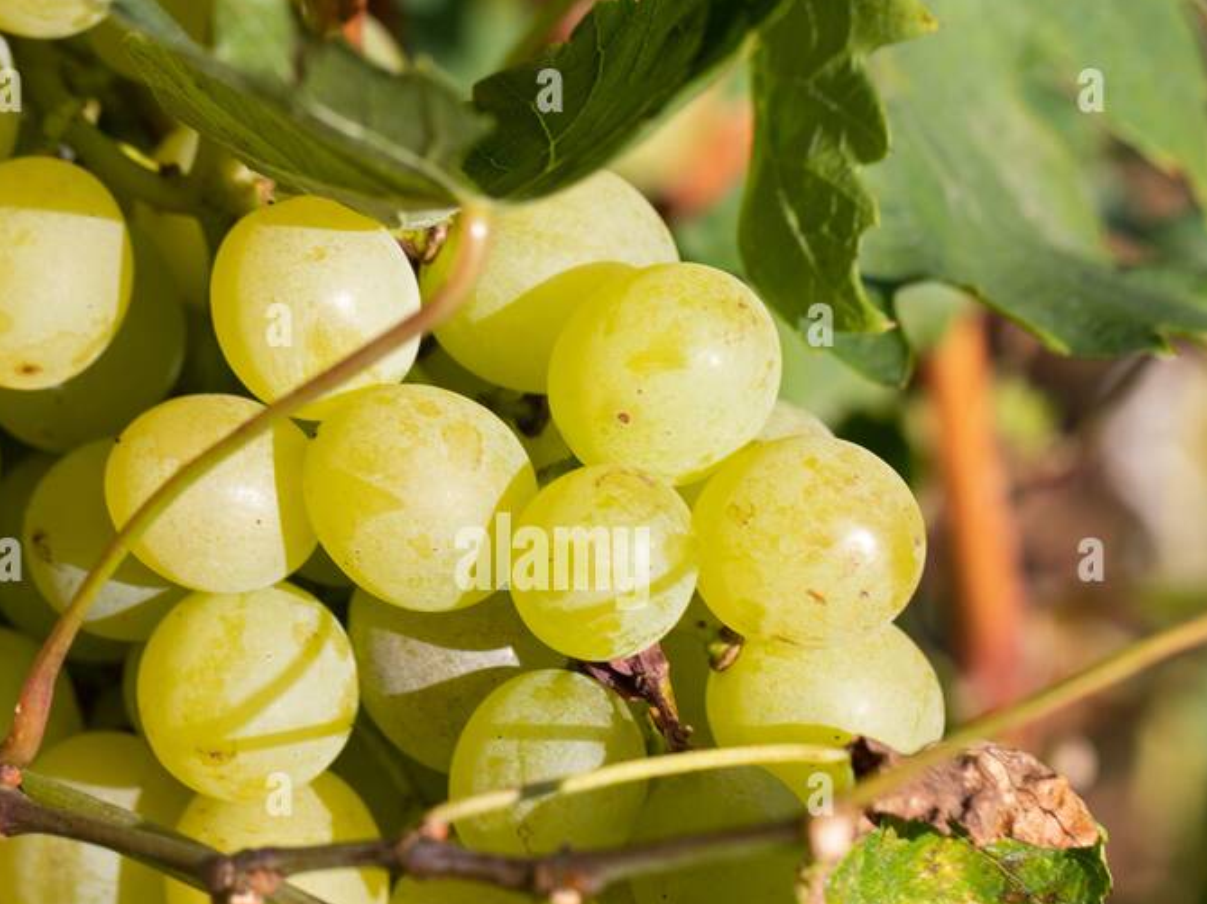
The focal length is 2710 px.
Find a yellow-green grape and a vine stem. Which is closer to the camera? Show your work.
Yellow-green grape: at (91, 876), depth ≈ 20.0 cm
Vine stem: at (202, 462), depth ≈ 17.9 cm
Compare the depths: 17.9 < 20.0
Answer: vine stem
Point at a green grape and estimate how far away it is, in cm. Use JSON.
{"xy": [545, 275], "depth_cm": 19.9}
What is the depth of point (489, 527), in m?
0.192
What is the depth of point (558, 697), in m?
0.192
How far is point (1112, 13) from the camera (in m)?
0.266
